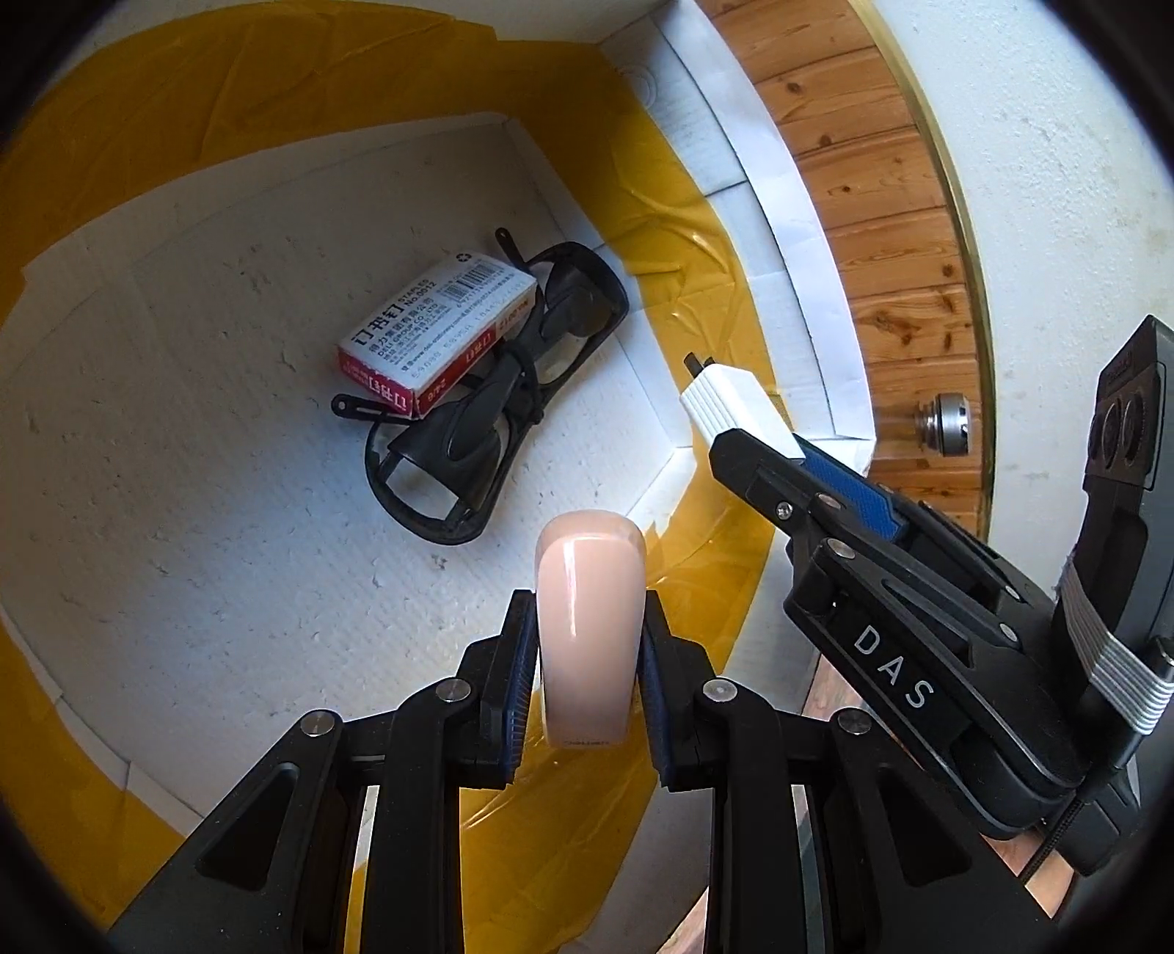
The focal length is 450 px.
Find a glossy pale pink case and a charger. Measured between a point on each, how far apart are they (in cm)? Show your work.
Glossy pale pink case: at (588, 624), depth ≈ 9.1 cm
Charger: at (734, 401), depth ≈ 14.7 cm
Gap in the image plane ≈ 7.7 cm
Depth gap = 14.7 - 9.1 = 5.6 cm
Distance = √(gap in the image plane² + depth gap²) = √(7.7² + 5.6²) = 9.5 cm
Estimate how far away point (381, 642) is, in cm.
14.7
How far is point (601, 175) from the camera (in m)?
0.174
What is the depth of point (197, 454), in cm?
10.3
